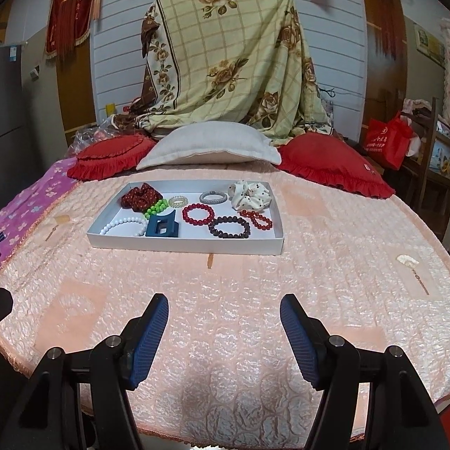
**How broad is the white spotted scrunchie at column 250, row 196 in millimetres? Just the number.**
91

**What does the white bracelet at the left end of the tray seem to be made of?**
It seems to be made of round white beads strung together.

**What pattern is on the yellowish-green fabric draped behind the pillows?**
It has a pattern of brown flowers and leaves.

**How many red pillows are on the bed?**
Two red pillows

